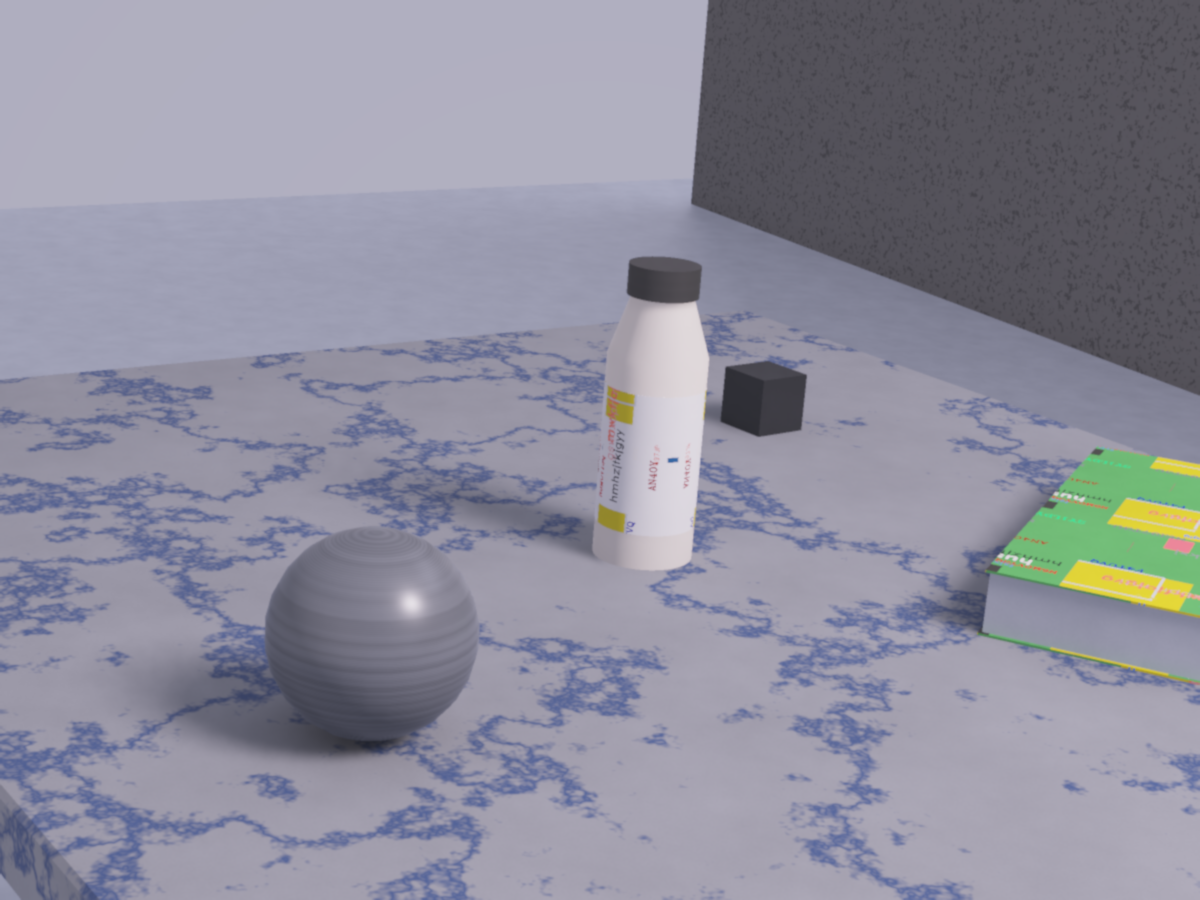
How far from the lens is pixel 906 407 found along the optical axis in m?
1.124

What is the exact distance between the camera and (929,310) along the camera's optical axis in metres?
4.656

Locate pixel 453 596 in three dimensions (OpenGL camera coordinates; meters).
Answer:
(-0.047, -0.047, -0.649)

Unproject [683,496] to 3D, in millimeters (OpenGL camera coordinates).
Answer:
(35, -19, -841)

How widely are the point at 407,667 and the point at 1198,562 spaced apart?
35.4 cm

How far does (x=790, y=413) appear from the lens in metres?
1.056

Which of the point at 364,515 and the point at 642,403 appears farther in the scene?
the point at 364,515

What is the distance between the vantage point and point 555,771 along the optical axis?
65.8 centimetres

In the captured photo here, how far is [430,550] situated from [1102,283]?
382.7 cm

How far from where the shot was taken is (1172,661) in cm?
77.1

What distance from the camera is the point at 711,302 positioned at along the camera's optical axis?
457.2cm

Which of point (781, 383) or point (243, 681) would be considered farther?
point (781, 383)

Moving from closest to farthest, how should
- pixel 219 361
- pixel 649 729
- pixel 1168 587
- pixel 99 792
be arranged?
pixel 99 792
pixel 649 729
pixel 1168 587
pixel 219 361

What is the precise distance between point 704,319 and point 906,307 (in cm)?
344.1

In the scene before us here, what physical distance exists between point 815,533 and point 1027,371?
3.353 metres

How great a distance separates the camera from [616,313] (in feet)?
14.430

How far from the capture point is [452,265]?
475.4 centimetres
